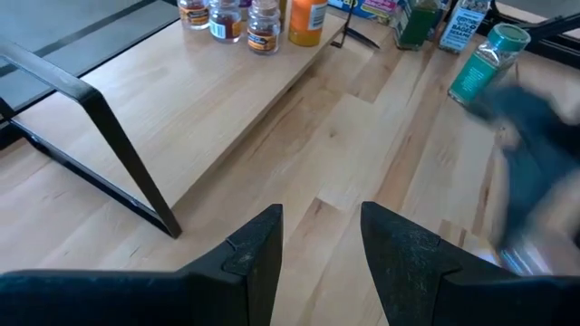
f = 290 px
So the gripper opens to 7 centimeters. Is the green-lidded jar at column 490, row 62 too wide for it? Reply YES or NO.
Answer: NO
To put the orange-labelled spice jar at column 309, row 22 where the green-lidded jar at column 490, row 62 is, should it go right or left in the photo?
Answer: right
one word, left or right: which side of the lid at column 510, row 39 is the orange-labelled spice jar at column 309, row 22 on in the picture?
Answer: left
